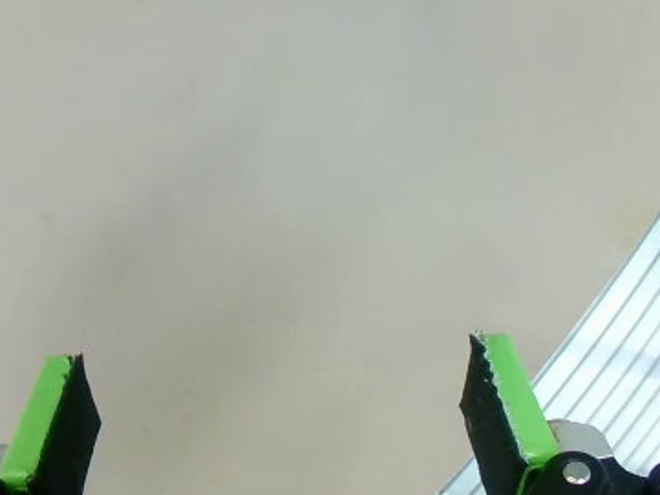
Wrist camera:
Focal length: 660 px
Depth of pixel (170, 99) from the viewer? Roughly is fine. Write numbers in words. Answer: three hundred ninety-seven millimetres
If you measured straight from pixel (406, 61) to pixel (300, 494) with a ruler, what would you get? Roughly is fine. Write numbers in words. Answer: three hundred eight millimetres
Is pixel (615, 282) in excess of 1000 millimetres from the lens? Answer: no
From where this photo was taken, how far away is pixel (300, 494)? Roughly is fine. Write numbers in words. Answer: four hundred fifty-two millimetres
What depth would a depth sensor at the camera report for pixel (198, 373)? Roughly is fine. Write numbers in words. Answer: four hundred twenty-four millimetres
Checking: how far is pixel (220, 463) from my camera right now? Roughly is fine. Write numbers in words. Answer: four hundred thirty-six millimetres
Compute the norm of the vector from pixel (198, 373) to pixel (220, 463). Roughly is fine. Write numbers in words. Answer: sixty-eight millimetres
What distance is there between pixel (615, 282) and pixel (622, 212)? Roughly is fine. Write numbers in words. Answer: one hundred eighty-seven millimetres
